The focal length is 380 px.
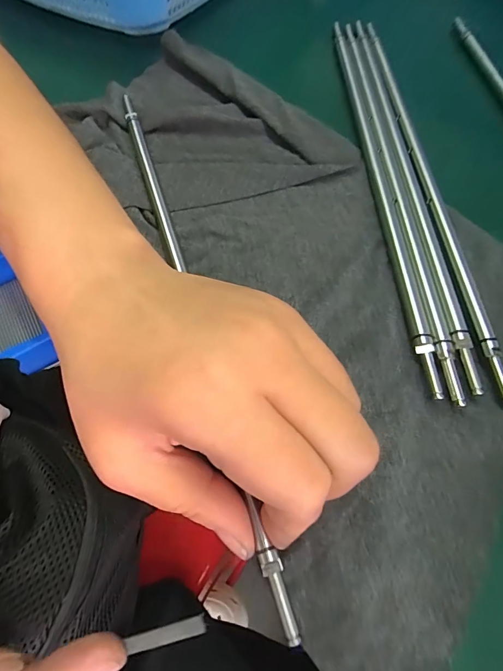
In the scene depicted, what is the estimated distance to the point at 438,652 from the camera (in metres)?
0.118

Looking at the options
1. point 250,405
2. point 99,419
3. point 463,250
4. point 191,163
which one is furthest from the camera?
point 191,163

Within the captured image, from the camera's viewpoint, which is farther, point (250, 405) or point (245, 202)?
point (245, 202)

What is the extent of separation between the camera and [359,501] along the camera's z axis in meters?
0.137

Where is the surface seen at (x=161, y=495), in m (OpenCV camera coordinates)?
(-0.029, 0.051, 0.121)

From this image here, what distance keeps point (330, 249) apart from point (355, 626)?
14.9cm

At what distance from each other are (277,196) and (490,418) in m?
0.143

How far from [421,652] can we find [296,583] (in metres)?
0.042

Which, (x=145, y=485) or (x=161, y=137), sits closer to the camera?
(x=145, y=485)

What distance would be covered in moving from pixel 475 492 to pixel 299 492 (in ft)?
0.271

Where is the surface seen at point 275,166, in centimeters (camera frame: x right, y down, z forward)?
(1.3, -9.3, 20.7)

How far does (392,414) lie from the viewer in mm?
148

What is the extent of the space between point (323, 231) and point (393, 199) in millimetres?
42

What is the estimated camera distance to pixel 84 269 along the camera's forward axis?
133 millimetres

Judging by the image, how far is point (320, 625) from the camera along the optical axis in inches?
4.78

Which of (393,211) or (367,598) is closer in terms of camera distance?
(367,598)

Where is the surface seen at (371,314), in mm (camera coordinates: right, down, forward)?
(53, -9, 166)

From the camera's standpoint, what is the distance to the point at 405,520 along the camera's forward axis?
5.27 inches

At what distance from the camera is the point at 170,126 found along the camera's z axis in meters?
0.225

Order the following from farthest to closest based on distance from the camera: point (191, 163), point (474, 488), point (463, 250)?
point (191, 163) → point (463, 250) → point (474, 488)

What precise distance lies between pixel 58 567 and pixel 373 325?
0.729 ft

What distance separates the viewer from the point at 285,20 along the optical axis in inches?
16.12

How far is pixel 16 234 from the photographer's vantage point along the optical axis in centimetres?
13.6
